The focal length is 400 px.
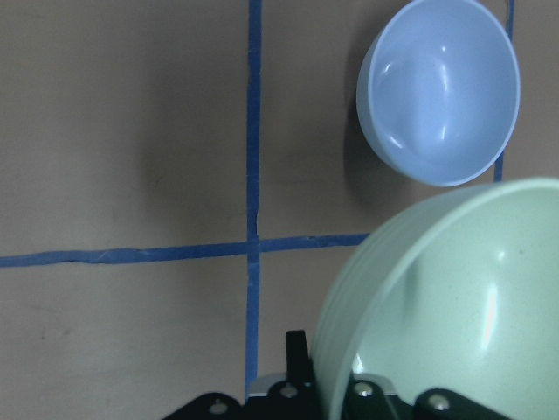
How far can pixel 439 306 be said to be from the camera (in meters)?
0.20

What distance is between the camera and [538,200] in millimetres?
164

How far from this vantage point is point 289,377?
12.4 cm

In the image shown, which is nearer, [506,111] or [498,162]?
[506,111]

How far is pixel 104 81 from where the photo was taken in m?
0.27

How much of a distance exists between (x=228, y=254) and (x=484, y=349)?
18.3 cm

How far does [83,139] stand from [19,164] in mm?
41

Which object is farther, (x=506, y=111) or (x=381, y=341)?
(x=506, y=111)

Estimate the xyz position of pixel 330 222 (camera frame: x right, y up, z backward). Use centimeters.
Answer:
(4.0, -0.9, -33.6)

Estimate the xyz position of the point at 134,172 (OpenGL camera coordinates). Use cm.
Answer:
(-10.3, 2.7, -28.2)

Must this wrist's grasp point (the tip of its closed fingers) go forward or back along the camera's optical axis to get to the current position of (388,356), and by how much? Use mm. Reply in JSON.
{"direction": "forward", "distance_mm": 29}

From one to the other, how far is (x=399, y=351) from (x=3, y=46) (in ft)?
0.95

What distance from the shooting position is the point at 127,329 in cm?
29.4

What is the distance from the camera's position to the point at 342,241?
0.34 meters

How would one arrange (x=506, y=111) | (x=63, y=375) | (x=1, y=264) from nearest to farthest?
(x=1, y=264) → (x=63, y=375) → (x=506, y=111)

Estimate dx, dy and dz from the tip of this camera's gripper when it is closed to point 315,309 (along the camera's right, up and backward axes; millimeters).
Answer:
(16, -25, -182)

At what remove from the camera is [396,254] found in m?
0.13

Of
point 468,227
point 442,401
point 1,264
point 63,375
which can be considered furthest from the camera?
point 63,375

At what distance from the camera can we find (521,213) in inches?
6.78

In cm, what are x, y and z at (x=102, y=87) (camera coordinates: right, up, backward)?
(-11.9, 8.2, -26.9)

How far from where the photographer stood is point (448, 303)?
0.648ft

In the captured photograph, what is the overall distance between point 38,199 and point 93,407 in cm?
15.3

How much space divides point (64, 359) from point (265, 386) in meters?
0.22

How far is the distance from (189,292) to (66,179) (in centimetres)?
11.6

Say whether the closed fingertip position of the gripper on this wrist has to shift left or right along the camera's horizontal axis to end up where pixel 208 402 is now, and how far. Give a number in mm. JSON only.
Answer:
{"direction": "left", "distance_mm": 32}

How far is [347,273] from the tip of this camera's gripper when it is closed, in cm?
3.8

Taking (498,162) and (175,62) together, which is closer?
(175,62)
